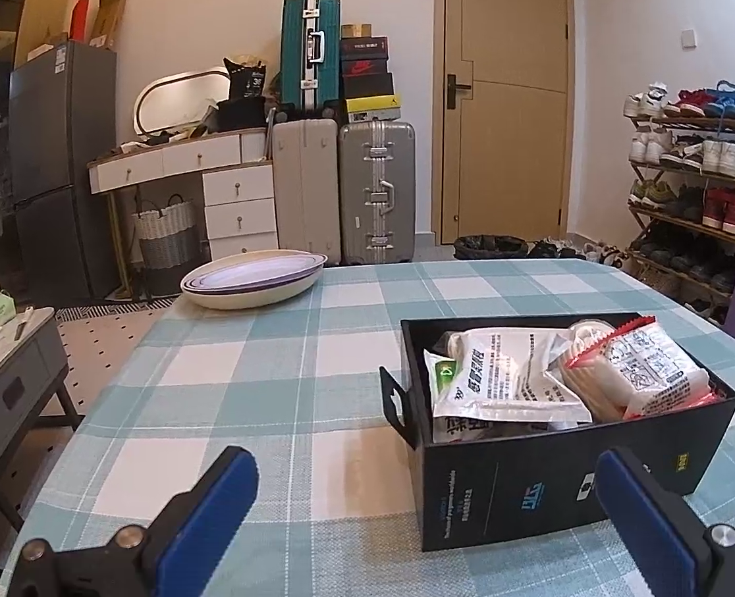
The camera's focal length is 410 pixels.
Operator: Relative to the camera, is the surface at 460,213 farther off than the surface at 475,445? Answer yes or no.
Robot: yes
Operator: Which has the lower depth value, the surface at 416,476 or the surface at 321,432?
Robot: the surface at 416,476
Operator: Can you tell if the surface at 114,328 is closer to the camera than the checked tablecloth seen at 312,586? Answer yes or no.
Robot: no
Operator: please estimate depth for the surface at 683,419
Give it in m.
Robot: 0.143 meters
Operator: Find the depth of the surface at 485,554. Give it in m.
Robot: 0.163 meters
